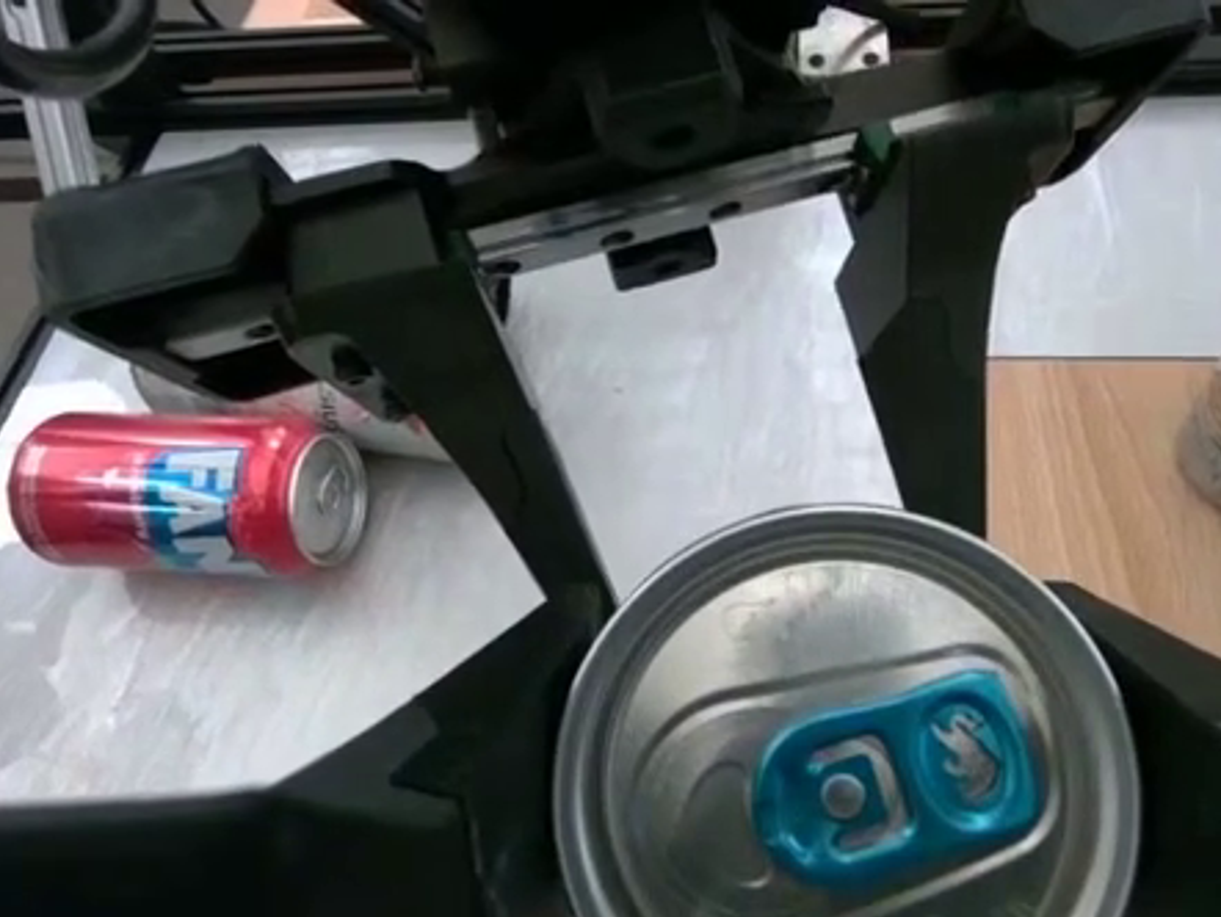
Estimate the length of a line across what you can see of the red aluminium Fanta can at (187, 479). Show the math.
Real size ≈ 6.1 cm
Opposite edges: (186, 569), (189, 418)
Size in pixels = √((189 - 186)² + (569 - 418)²) = 151 px
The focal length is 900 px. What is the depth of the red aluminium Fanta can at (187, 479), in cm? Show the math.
Distance = focal length × real size / size in pixels = 900 × 6.1 / 151 = 36.4 cm
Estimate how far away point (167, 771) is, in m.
0.354
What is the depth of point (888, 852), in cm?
7.9
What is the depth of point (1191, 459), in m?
0.319
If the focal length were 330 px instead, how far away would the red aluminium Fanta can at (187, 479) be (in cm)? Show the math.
Distance = focal length × real size / size in pixels = 330 × 6.1 / 151 = 13.3 cm
